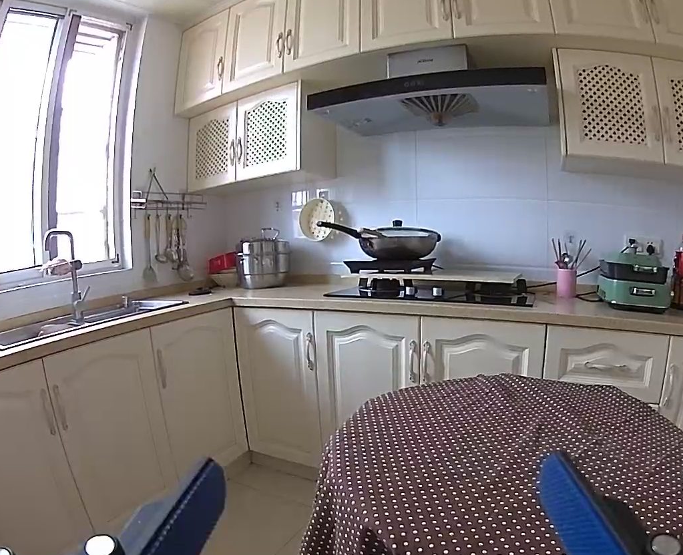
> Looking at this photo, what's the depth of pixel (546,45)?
1.20 m
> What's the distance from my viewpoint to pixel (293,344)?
1.55 m
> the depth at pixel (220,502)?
0.11 m
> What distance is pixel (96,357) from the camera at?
1.11 m
